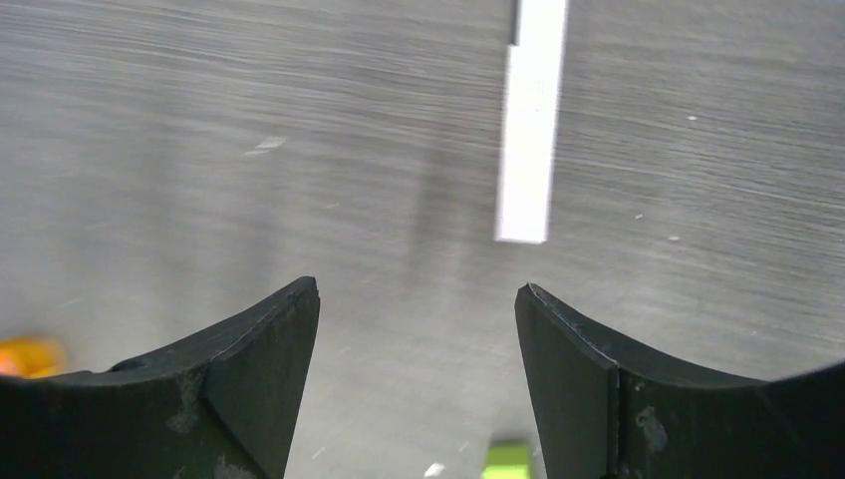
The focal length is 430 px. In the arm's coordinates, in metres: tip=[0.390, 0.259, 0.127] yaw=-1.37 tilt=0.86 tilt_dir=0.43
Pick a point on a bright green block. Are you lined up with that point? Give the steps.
Bright green block: pixel (508, 456)
Going straight down, the gripper lands at: (466, 260)
Offset right in the picture: about 0.028 m
Offset up in the picture: about -0.115 m
Picture right, in the arm's axes = (cos(yaw), sin(yaw)) = (cos(-1.37), sin(-1.37)) = (0.199, -0.980)
Picture up, in the arm's axes = (-sin(yaw), cos(yaw)) = (0.980, 0.199)
Move = offset right * picture right + offset up * picture up = 0.028 * (0.199, -0.980) + (-0.115) * (0.980, 0.199) = (-0.107, -0.050) m
New position = tip + move = (0.390, 0.259) + (-0.107, -0.050) = (0.283, 0.209) m
Distance to move = sqrt((-0.107)^2 + (-0.050)^2) = 0.118 m
Lined up (within 0.02 m)? 0.118 >= 0.02, so no
